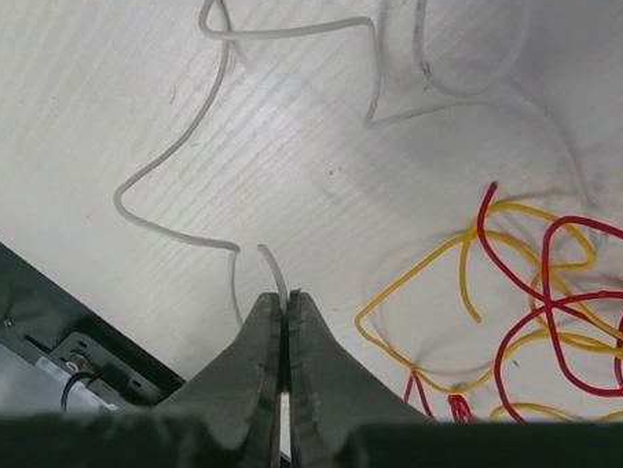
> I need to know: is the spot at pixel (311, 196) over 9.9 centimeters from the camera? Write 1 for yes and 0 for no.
1
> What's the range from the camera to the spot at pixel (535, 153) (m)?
0.161
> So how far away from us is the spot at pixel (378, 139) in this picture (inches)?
6.9
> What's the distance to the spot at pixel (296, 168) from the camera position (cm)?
19.5
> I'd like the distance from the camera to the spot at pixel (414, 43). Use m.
0.152
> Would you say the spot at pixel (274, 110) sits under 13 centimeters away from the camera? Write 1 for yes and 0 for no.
0
